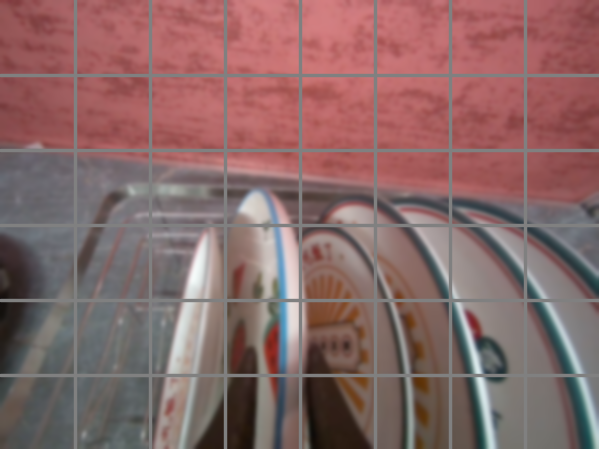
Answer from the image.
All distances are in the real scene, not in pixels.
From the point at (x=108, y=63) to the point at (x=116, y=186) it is 0.154 meters.
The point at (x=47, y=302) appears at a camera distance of 0.258 meters.
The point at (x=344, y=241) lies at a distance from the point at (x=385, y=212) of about 0.036 meters.
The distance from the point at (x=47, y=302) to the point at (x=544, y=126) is 0.654 meters.
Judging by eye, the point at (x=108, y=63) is 0.293 meters from the camera.
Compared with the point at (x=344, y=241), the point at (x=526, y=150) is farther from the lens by 0.236 meters.
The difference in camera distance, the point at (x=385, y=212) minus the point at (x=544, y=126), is -0.231 meters.
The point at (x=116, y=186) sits 0.352 meters from the camera.
